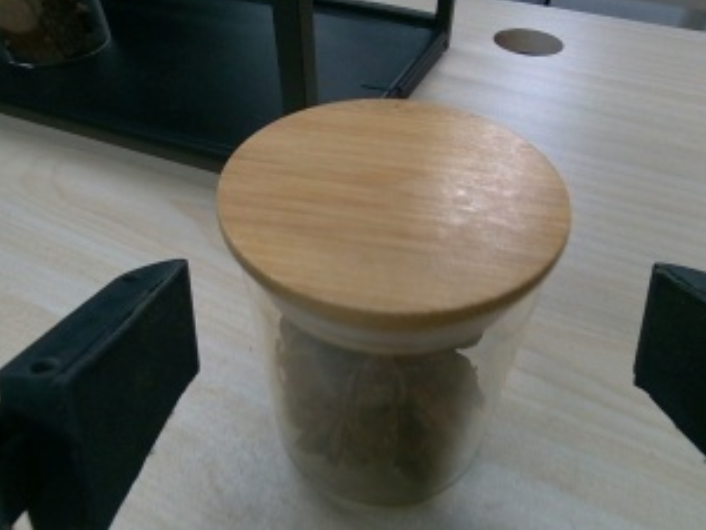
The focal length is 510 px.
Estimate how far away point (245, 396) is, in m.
0.160
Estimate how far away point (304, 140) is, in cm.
11.2
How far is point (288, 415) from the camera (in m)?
0.127
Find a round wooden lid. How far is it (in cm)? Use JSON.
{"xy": [396, 217], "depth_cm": 9.4}
